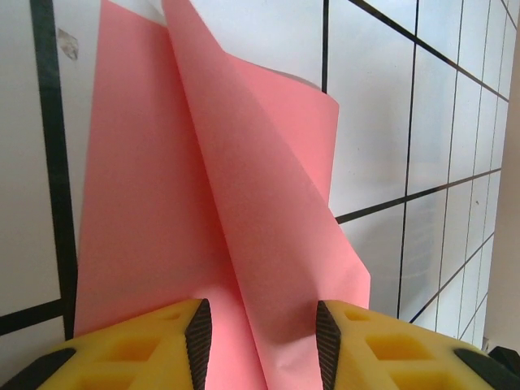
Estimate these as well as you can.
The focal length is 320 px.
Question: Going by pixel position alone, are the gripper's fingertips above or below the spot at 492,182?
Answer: below

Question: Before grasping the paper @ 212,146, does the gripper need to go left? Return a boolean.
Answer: true

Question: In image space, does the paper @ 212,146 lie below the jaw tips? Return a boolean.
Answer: false

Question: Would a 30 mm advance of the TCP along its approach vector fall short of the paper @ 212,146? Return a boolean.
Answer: false

